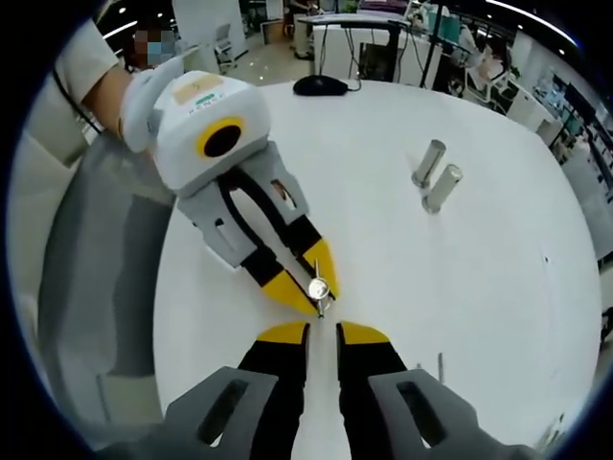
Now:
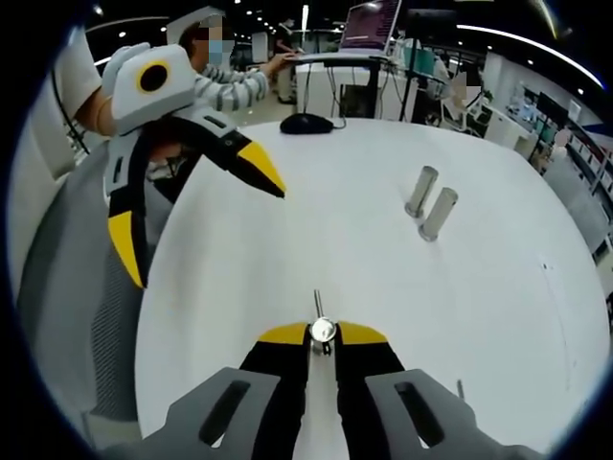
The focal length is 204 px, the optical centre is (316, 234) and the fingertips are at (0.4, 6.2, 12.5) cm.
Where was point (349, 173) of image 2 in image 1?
[359, 138]
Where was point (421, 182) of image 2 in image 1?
[429, 155]
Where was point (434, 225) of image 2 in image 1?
[437, 199]
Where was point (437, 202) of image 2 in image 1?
[441, 177]
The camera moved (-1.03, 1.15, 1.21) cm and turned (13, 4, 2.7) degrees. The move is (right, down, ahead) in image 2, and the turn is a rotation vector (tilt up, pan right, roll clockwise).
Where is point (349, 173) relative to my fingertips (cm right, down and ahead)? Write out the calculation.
In image 1: (359, 138)
Lens distortion: too large to triangulate
Depth by eye ≈ 28.7 cm
Right of the camera ≈ 4.8 cm
Down from the camera ≈ -8.9 cm
From the fingertips = (right, down, depth) - fingertips = (4.8, -8.9, 28.7) - (0.4, 6.2, 12.5) = (4.4, -15.1, 16.2) cm
Would the fingertips close on that exact spot? no
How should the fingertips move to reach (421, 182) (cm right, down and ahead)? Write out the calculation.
In image 1: (429, 155)
Lens distortion: too large to triangulate
Depth by eye ≈ 20.2 cm
Right of the camera ≈ 11.8 cm
Down from the camera ≈ -5.8 cm
From the fingertips = (right, down, depth) - fingertips = (11.8, -5.8, 20.2) - (0.4, 6.2, 12.5) = (11.4, -12.0, 7.7) cm
Would the fingertips close on that exact spot? no
